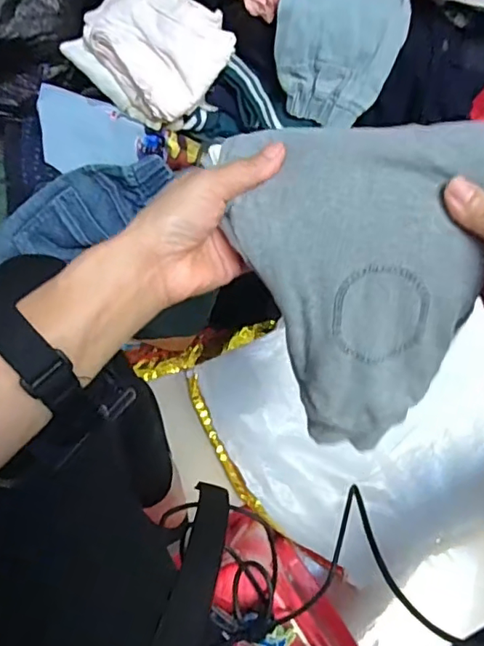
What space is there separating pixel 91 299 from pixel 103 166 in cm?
42.0

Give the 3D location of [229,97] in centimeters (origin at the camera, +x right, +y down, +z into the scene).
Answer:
(-1.7, -29.4, 72.2)

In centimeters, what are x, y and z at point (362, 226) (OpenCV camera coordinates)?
(7.2, -5.8, 33.1)

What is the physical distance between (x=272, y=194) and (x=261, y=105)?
432 mm

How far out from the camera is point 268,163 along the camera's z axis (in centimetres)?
34.4

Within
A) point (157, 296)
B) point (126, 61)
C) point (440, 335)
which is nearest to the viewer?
point (157, 296)

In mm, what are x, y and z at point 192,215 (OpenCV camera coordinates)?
(-29, -62, 320)

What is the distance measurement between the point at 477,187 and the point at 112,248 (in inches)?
8.23

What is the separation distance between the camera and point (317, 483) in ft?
2.582

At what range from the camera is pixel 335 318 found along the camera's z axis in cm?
35.1

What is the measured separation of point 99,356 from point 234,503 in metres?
0.527

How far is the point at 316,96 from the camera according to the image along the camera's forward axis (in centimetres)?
70.5

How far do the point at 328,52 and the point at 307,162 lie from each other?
16.22 inches

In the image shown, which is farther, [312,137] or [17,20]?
[17,20]

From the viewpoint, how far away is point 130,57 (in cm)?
65.9

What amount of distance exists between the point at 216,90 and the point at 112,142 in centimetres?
15.3

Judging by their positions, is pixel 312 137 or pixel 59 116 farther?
pixel 59 116

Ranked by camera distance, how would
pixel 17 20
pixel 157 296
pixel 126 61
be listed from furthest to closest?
pixel 17 20, pixel 126 61, pixel 157 296

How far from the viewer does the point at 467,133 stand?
1.039 feet

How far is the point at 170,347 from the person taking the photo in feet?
2.684

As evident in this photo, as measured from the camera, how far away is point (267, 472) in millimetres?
792

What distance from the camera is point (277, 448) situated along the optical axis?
2.631 feet

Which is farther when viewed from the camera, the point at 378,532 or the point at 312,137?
the point at 378,532
